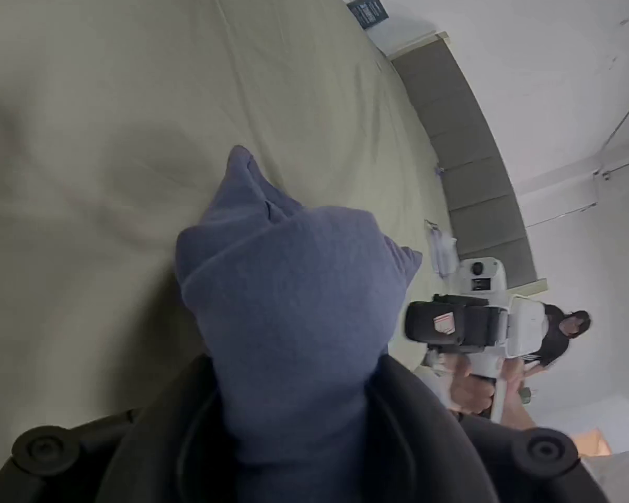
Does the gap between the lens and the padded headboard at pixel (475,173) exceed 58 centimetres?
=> Yes
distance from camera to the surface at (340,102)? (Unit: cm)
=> Its depth is about 38.2 centimetres.
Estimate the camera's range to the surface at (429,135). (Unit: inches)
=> Maybe 43.1 inches.
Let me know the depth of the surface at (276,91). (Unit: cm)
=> The surface at (276,91) sits about 24.1 centimetres away.
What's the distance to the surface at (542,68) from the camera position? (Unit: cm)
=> 131.0 centimetres.
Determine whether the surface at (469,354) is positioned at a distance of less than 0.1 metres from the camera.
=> No
